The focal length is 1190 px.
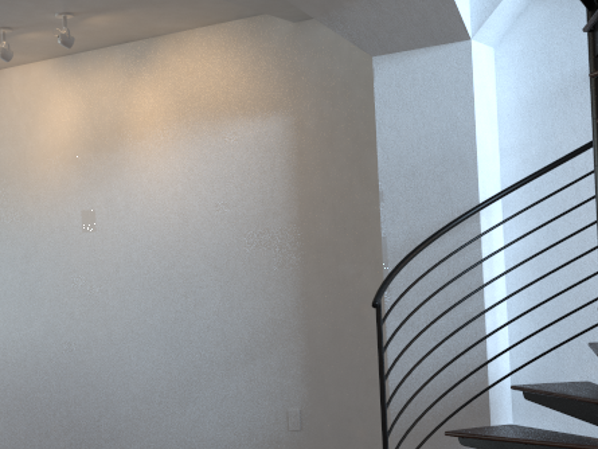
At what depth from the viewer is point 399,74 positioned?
6.65 metres

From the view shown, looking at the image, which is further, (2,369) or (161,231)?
(2,369)

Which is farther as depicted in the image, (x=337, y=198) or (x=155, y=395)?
(x=155, y=395)

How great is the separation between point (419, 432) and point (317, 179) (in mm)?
1696

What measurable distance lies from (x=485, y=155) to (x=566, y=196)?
48 cm

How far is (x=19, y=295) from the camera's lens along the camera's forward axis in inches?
339

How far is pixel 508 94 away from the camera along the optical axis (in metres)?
6.62

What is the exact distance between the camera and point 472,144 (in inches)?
252

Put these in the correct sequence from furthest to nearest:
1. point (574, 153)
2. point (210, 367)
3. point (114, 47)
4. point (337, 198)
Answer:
point (114, 47) > point (210, 367) > point (337, 198) > point (574, 153)

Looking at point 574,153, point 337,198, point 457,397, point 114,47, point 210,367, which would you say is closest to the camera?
point 574,153

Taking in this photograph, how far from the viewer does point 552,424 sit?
642cm

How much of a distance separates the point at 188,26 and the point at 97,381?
2488 mm

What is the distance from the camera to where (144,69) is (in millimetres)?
8017

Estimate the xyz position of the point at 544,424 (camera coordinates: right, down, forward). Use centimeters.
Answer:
(134, 109, 644)

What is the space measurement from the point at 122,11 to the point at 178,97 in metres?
0.80

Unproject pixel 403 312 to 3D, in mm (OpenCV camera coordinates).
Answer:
(580, 489, 6589)

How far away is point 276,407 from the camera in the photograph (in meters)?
7.38

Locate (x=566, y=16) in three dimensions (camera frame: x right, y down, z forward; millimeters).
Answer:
(1426, -1103, 6460)

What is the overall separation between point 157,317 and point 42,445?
1.43m

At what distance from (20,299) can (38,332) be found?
293mm

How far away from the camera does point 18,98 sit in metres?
8.64

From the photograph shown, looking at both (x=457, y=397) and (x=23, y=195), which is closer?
(x=457, y=397)

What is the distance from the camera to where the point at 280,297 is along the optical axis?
739cm
